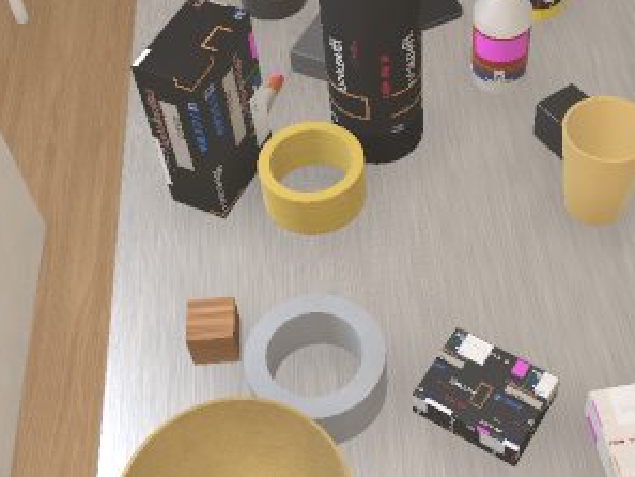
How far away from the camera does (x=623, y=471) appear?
0.724 meters

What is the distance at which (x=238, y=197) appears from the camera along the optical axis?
37.23 inches

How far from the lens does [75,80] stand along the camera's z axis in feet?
6.997

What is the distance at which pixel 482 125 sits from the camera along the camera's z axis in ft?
3.208

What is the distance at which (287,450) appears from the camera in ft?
2.487

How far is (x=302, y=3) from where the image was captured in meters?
1.103

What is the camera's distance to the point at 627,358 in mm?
812

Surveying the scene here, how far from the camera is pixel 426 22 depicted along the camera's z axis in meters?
1.063
